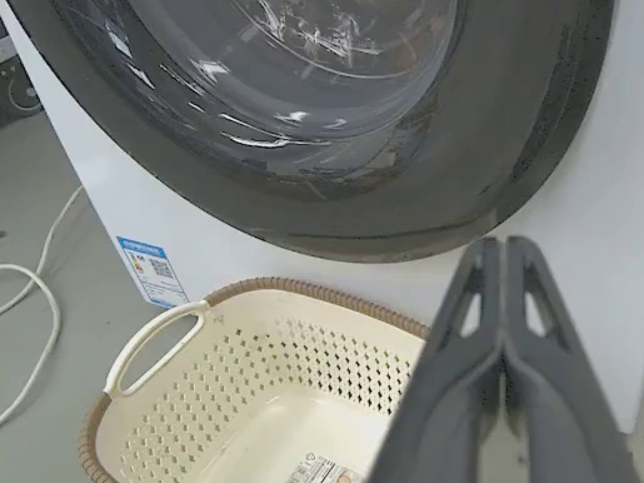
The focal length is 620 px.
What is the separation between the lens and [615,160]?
0.385m

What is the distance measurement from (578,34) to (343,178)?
0.743 feet

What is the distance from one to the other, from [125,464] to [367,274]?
26.2 cm

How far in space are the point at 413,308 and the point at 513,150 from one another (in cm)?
25.7

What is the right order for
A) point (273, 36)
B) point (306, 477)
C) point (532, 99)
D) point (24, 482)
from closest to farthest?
point (532, 99) → point (273, 36) → point (306, 477) → point (24, 482)

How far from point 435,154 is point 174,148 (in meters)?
0.253

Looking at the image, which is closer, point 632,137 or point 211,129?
point 632,137

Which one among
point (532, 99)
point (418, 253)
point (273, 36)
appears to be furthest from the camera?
point (273, 36)

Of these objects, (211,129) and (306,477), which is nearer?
(211,129)

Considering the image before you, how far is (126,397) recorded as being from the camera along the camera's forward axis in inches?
23.67

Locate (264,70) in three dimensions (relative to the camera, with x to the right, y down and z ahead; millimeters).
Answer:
(-48, -148, 554)

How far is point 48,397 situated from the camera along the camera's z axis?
0.817 metres

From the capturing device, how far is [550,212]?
0.440 metres

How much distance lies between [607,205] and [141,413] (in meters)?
0.453

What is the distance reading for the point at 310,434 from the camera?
0.685 meters

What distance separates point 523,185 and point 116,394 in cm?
40.3

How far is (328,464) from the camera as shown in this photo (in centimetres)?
65.1

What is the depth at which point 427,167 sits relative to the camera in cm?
42.7

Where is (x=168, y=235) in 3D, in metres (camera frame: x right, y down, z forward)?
(-0.162, -0.007, 0.730)

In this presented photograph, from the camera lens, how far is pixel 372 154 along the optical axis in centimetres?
46.1

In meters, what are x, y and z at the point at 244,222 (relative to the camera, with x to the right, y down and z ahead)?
(-0.066, -0.018, 0.575)

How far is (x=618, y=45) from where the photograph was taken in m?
0.336

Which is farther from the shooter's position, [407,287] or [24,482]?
[24,482]
